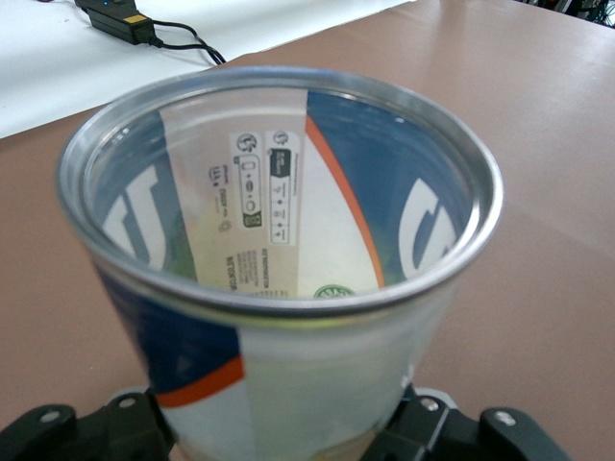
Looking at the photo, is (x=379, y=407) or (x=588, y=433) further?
(x=588, y=433)

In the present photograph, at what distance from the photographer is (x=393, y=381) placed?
95mm

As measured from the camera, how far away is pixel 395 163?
0.421 ft

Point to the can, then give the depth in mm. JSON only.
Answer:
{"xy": [288, 250], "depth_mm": 163}

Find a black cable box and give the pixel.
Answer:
(120,16)

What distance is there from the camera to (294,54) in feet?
1.928

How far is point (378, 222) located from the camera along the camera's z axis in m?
0.142

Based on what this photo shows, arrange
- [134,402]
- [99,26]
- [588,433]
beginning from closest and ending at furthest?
[134,402] → [588,433] → [99,26]

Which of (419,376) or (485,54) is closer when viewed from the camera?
(419,376)

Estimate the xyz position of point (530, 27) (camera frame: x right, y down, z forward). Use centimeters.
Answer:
(46.3, -43.6, 77.6)

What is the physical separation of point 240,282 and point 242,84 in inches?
3.25

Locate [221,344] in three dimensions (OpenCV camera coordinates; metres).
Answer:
(-0.016, 0.020, 0.068)

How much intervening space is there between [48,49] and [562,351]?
732 millimetres

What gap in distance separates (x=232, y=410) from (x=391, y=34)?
0.743m

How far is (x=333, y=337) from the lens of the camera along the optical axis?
0.067m

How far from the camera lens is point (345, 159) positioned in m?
0.138

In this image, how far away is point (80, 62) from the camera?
528mm

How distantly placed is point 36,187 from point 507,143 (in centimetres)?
52.2

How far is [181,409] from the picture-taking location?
9.2cm
